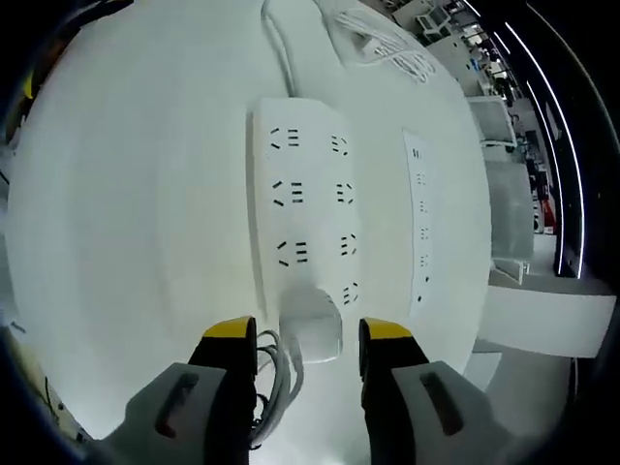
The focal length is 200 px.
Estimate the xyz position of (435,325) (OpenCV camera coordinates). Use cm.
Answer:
(26.3, 19.7, 33.2)

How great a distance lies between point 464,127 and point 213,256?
0.742m

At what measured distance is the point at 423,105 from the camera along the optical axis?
31.1cm

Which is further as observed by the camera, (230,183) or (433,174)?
(433,174)

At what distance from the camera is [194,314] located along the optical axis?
0.142 m

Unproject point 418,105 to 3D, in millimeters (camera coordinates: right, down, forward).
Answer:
(214, -246, 300)

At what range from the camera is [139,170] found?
11.9 centimetres

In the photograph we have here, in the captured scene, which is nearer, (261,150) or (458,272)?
(261,150)

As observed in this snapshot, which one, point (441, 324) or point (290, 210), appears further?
point (441, 324)

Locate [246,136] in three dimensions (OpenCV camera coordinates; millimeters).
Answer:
(-55, -84, 161)

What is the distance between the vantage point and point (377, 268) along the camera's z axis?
9.25 inches

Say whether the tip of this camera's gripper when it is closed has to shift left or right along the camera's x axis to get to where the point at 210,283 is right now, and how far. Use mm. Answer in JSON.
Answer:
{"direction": "left", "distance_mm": 92}

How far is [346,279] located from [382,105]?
249 millimetres

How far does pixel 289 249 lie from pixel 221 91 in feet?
0.526

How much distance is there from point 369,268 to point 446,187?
262 millimetres

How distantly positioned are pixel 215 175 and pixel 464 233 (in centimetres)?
51.5

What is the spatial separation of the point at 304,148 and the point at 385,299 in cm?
20.8

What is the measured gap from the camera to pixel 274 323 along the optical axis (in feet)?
0.561

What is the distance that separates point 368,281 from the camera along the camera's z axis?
0.228m

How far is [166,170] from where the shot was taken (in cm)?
13.1

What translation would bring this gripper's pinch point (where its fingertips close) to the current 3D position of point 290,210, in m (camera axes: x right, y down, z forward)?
(-0.025, -0.071, 0.025)

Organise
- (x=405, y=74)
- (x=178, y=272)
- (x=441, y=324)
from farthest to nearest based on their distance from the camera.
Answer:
(x=441, y=324)
(x=405, y=74)
(x=178, y=272)

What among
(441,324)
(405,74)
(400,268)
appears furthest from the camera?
(441,324)

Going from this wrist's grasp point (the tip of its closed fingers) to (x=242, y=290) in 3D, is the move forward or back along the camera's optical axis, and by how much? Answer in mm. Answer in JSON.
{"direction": "forward", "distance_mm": 35}

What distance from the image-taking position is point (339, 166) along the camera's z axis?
0.561 feet

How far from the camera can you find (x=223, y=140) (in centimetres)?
15.2

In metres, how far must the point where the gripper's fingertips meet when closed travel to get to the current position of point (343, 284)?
0.050
